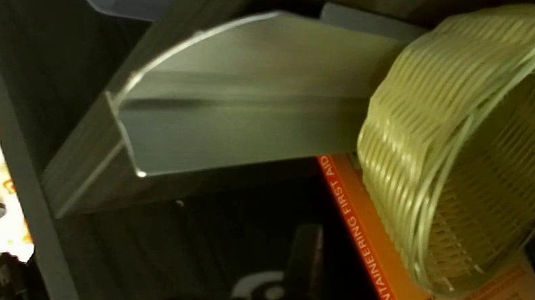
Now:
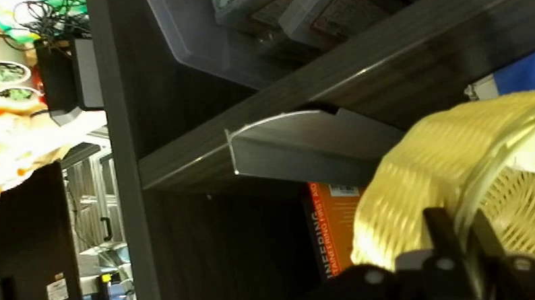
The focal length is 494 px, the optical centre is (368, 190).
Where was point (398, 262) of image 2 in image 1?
moved
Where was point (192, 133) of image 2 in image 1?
[91, 113]
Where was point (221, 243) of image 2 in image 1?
[209, 268]
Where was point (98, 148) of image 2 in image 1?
hidden
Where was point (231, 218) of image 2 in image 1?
[221, 227]
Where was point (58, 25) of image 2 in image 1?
hidden
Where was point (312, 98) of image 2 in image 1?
out of view
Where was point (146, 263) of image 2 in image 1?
out of view
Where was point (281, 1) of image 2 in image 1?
out of view
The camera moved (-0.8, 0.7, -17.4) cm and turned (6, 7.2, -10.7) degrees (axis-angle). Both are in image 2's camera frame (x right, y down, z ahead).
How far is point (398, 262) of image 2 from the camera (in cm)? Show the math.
Match in image 1: it moved, so can't triangulate
Depth ≈ 13.9 cm
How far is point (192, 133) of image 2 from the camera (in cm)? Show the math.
Match in image 1: (91, 113)
Lens distortion: small
With the camera's turn undone = (91, 113) rotated by (-6, -7.2, 10.7) degrees = (25, 102)
Parallax in x = 25 − 192 = -167 px
Pixels from centre = 25 − 368 = -343 px
Depth = (focal length × move right − pixels from centre × move ahead) / parallax = (494 × (-0.8) − (-343) × (-17.4)) / (-167) = (-395.2 − 5968.2) / (-167) = -6363.4 / (-167) = 38.1 cm
